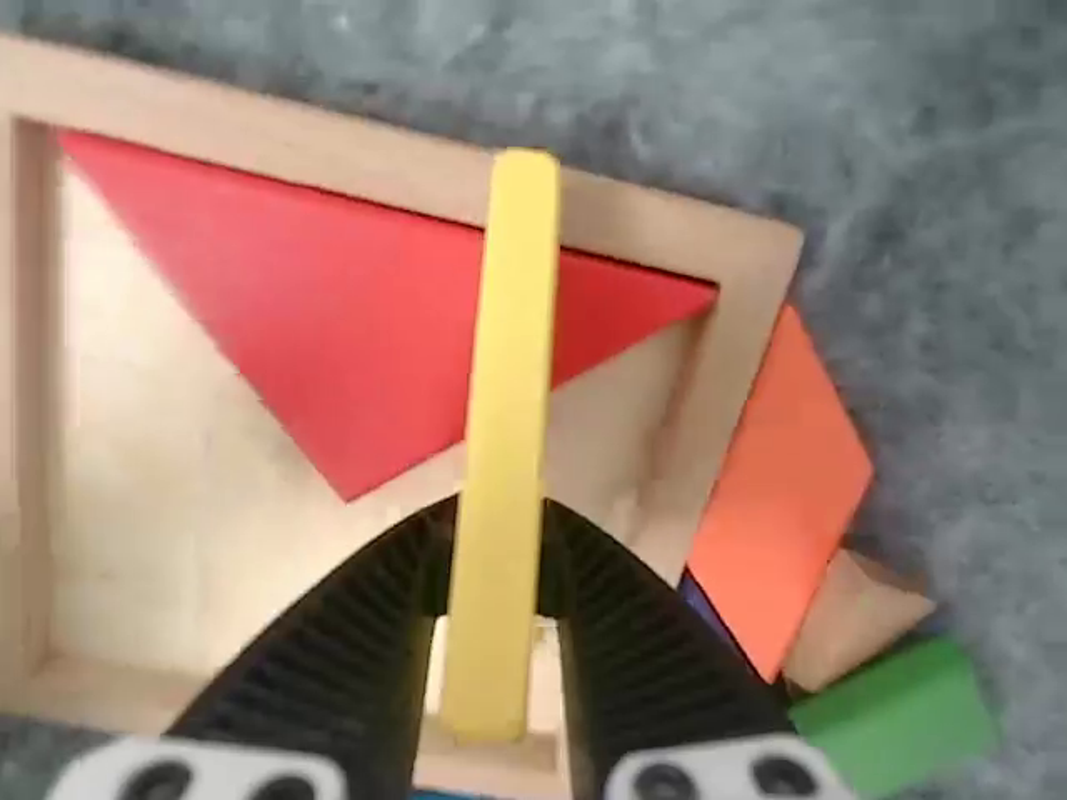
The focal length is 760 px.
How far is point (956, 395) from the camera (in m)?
0.127
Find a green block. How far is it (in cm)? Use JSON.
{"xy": [892, 710], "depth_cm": 13.7}
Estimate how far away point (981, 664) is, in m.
0.150
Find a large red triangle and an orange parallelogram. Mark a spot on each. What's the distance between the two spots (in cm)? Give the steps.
Large red triangle: pixel (334, 317), depth ~ 11.8 cm
Orange parallelogram: pixel (784, 482), depth ~ 12.6 cm
Offset in the image plane ~ 7.8 cm
Depth offset = 12.6 - 11.8 = 0.8 cm
Distance = sqrt(offset in the image plane**2 + depth offset**2) = sqrt(7.8**2 + 0.8**2) = 7.8 cm
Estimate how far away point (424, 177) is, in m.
0.108
